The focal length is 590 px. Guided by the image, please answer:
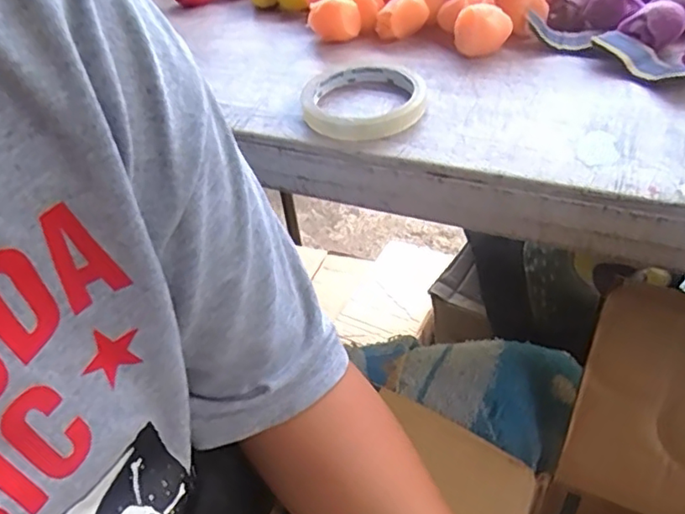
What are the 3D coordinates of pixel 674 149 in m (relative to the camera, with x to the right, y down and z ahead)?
(0.206, -0.066, 0.369)

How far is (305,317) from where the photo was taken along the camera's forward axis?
1.099 feet

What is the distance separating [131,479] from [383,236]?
119.4 centimetres

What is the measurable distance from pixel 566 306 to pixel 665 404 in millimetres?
224

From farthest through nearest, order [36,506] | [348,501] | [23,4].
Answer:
[348,501]
[36,506]
[23,4]

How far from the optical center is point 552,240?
0.379 metres

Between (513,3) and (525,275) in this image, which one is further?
(525,275)

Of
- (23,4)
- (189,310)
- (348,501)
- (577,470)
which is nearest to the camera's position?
(23,4)

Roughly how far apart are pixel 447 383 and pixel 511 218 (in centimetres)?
14.5

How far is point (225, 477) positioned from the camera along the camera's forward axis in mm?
357

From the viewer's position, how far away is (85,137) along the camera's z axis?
0.192 m

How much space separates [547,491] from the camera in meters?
0.432

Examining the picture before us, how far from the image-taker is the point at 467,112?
418 millimetres

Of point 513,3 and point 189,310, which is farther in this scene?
point 513,3

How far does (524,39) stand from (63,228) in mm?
416

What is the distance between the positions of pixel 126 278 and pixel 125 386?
52mm

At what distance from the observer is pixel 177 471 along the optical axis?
291mm

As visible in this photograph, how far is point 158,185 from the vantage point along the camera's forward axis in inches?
8.86

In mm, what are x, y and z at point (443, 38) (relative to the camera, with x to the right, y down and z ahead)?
(85, -185, 503)

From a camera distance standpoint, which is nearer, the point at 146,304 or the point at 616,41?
the point at 146,304

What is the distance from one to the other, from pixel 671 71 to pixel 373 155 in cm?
23.2

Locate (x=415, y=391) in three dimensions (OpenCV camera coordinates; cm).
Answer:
(5.5, 10.1, 44.6)

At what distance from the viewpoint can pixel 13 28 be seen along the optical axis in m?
0.180
